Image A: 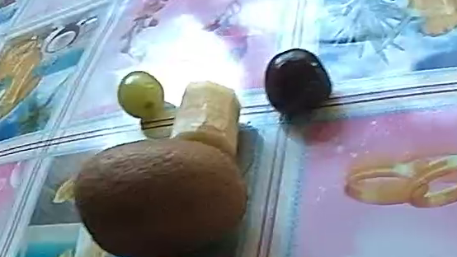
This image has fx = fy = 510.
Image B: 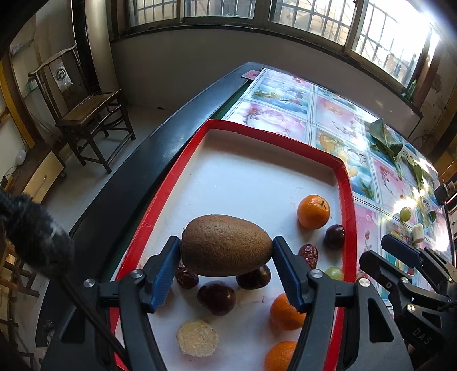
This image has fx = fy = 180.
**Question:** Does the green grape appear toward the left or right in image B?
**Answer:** right

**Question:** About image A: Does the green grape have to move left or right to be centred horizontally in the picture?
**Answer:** right

